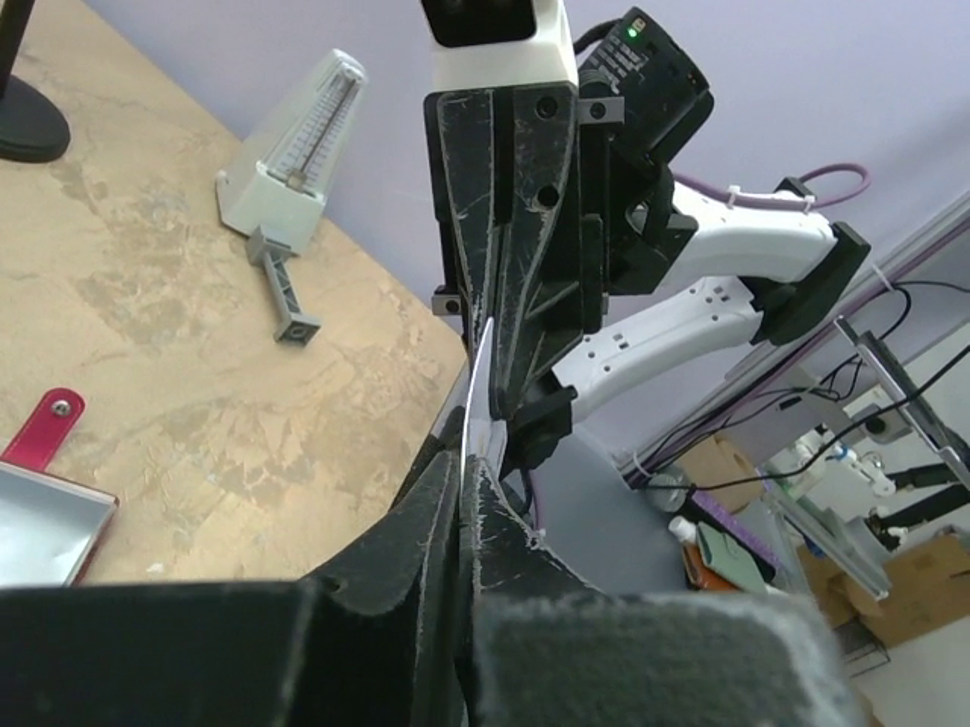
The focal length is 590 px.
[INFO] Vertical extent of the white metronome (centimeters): 19.1
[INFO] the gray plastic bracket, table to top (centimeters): 2.9
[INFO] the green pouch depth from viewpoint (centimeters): 79.3
